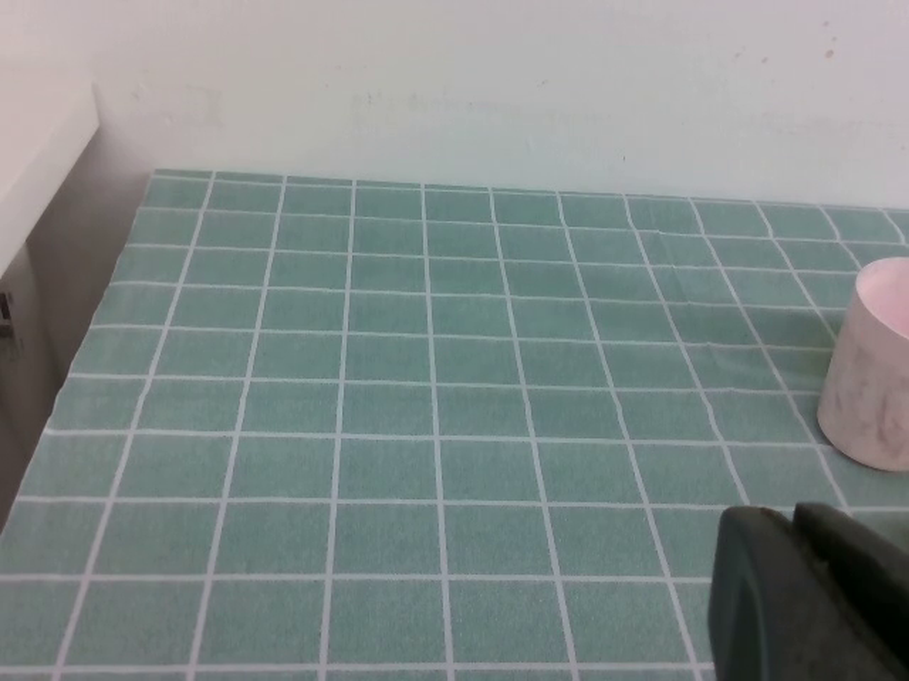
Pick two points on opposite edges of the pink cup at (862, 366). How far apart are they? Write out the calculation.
True size ≈ 10.1 cm
Opposite edges: (862, 268), (862, 463)
Size in the image = 463 - 268 = 195 px
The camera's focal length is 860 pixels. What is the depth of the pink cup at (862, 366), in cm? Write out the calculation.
Depth = focal length * true size / size in the image = 860 * 10.1 / 195 = 44.5 cm
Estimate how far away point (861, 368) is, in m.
0.434
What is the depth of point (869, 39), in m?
0.600
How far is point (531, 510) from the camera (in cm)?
40.7
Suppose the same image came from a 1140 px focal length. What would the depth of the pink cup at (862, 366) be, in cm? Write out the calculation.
Depth = focal length * true size / size in the image = 1140 * 10.1 / 195 = 59.0 cm
